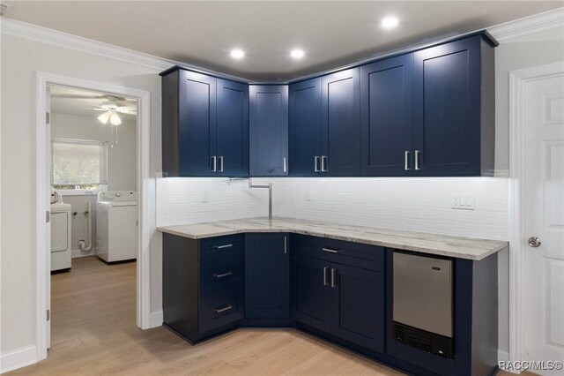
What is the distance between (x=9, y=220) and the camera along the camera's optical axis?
8.11ft

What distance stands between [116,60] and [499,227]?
3.37 m

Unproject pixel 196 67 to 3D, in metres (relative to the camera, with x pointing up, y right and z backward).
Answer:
(1.20, -0.85, -3.38)

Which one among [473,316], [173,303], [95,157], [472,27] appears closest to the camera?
[473,316]

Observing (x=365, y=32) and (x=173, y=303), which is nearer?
(x=365, y=32)

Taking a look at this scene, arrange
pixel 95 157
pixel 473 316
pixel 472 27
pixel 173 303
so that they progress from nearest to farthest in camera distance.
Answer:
pixel 473 316 < pixel 472 27 < pixel 173 303 < pixel 95 157

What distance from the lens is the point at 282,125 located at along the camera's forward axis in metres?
3.54

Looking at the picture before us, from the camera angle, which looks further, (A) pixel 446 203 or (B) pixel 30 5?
(A) pixel 446 203

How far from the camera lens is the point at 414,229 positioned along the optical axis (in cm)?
293

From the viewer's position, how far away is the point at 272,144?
354cm

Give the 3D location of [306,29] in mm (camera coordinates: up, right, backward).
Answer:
(1183, 181, -2545)

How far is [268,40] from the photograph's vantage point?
2.74 m

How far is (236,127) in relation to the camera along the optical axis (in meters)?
3.42

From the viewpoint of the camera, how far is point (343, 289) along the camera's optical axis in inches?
107

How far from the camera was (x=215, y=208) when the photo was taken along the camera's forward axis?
3.67 meters

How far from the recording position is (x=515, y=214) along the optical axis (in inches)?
95.8

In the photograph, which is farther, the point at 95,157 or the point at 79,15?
the point at 95,157

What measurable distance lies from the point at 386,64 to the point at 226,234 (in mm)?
1944

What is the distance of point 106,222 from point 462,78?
17.6 ft

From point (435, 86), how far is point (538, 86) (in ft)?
2.22

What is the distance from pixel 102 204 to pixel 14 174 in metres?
3.37

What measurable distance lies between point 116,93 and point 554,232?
357 cm

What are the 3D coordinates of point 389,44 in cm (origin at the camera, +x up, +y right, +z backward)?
(120, 89, -284)
